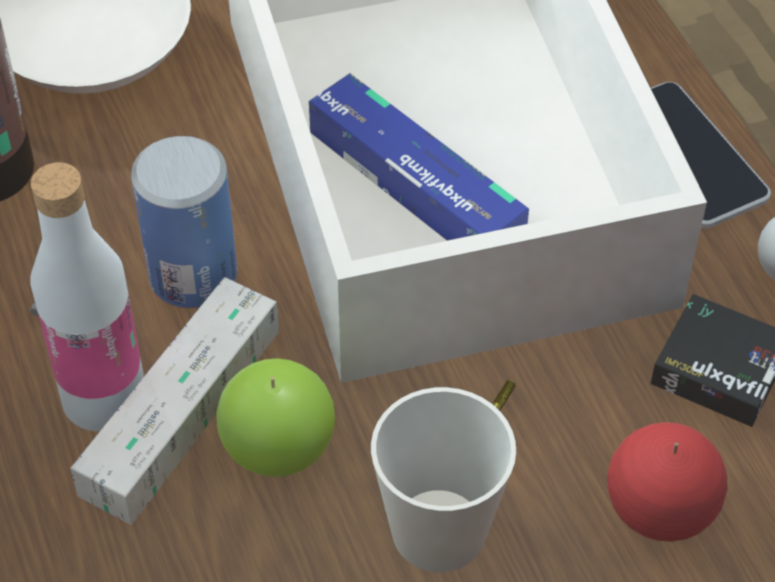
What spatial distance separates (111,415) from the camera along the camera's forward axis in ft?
3.95

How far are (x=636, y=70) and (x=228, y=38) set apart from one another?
1.216ft

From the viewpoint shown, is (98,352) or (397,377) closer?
(98,352)

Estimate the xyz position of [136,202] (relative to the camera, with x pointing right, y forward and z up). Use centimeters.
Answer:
(-17.5, 121.3, 6.2)

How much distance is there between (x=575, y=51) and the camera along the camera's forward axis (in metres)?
1.37

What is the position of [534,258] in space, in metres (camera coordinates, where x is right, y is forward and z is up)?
(0.100, 1.185, 0.022)

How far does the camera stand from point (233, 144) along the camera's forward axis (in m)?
1.38

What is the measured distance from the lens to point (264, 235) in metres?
1.32

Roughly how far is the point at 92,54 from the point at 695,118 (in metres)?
0.49

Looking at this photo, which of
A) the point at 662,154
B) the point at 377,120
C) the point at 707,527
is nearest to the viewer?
the point at 707,527

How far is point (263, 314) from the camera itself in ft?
4.04

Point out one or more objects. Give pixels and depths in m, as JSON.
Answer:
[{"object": "can", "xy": [185, 219], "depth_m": 1.196}]

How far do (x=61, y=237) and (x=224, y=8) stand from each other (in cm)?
45.9

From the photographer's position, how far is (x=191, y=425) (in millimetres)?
1191

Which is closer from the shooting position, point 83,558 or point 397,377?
point 83,558

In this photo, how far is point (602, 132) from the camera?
4.409ft

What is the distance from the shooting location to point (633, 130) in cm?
126.8

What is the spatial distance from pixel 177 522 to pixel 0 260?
0.888 feet
